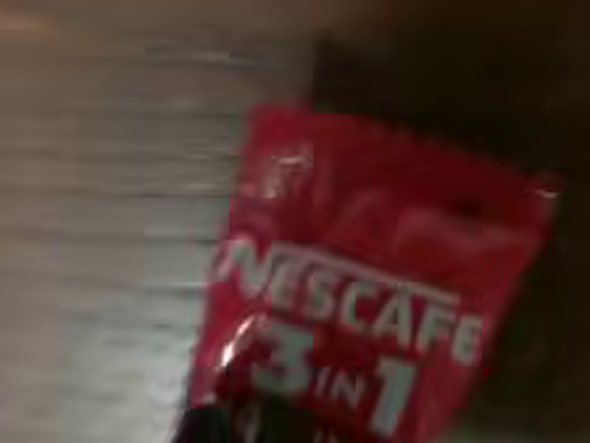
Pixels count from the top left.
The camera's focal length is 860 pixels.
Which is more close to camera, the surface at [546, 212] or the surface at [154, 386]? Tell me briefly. The surface at [546, 212] is nearer.
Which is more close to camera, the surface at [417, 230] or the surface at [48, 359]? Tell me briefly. The surface at [417, 230] is nearer.
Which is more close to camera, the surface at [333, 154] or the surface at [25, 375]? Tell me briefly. The surface at [333, 154] is nearer.
